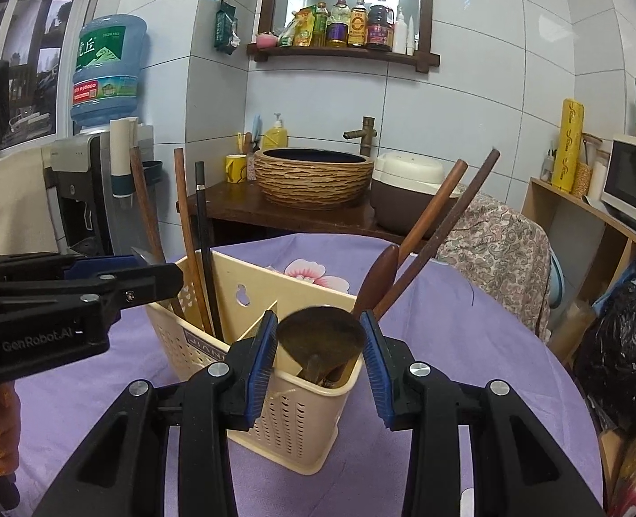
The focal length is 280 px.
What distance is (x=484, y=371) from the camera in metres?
0.284

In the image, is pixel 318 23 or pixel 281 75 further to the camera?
pixel 281 75

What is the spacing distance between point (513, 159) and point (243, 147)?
1150 mm

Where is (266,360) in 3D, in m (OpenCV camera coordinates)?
(-0.019, 0.037, 0.093)

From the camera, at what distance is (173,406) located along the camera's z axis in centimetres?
6.4

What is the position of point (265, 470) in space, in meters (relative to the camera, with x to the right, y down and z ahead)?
(-0.045, 0.184, 0.182)

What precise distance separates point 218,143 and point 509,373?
1.097 meters

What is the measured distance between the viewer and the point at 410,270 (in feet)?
0.416

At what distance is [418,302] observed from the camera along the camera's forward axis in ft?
1.335

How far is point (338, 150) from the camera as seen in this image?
105.6 cm

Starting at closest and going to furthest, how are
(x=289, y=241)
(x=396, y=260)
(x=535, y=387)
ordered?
(x=396, y=260)
(x=535, y=387)
(x=289, y=241)

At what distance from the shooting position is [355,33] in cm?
74.6

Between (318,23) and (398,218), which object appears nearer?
(398,218)

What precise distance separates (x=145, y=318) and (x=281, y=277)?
266 millimetres

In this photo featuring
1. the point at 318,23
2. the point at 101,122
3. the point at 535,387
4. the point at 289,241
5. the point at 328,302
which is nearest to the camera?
the point at 328,302

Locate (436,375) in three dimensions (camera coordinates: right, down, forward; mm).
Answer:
(37, 37, 75)

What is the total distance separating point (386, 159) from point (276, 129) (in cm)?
57.8

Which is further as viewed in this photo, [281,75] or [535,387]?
[281,75]

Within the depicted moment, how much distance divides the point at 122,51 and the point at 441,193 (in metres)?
0.972

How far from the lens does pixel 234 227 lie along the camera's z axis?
93.7 centimetres

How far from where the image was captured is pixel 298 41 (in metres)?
0.799

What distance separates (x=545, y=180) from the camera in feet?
2.702

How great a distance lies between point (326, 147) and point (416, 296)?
83.4 centimetres
